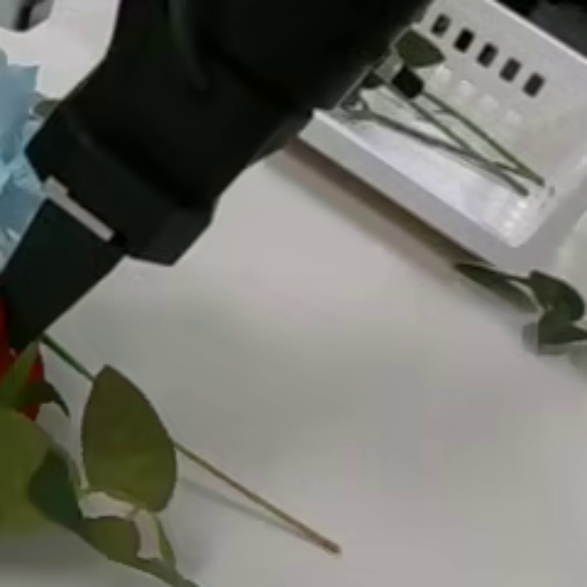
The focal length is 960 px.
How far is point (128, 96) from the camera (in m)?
0.315
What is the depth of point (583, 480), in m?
0.554
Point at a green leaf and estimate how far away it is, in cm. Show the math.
Pixel: (125, 446)
Opposite edges: (128, 380), (128, 502)
Size in the image = 502 - 380 = 122 px
Real size ~ 4.3 cm
Depth = focal length * real size / size in the image = 960 * 4.3 / 122 = 33.8 cm
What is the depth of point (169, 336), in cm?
48.9
